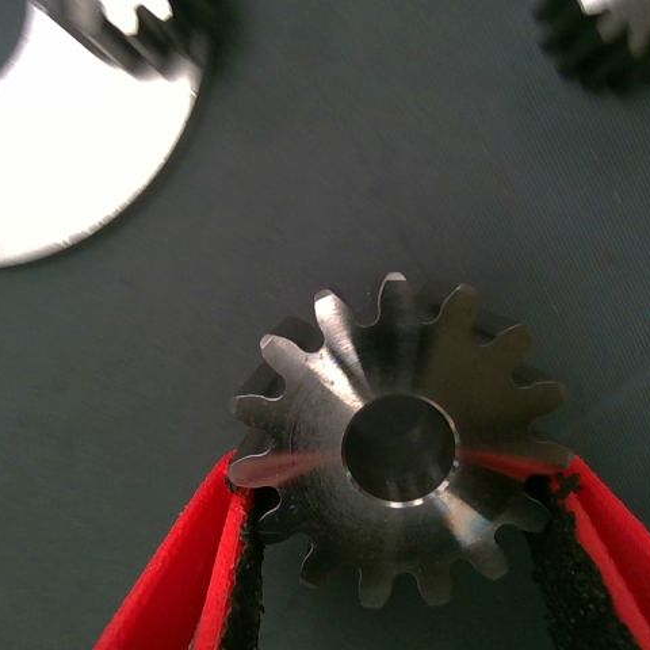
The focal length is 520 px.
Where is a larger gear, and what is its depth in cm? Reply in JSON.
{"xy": [402, 439], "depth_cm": 7.5}
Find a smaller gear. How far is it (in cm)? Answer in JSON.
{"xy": [639, 35], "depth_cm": 12.3}
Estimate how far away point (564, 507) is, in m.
0.074
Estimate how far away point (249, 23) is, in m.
0.137
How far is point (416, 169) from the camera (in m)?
0.144
